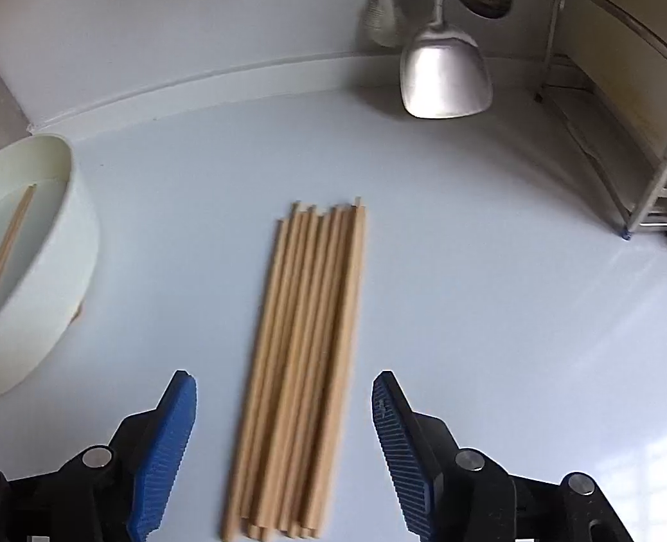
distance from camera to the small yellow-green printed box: not in the image
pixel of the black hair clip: not found
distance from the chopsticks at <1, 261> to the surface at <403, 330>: 36 centimeters
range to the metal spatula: 33 centimeters
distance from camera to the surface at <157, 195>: 34 centimeters
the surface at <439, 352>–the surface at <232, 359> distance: 13 centimeters
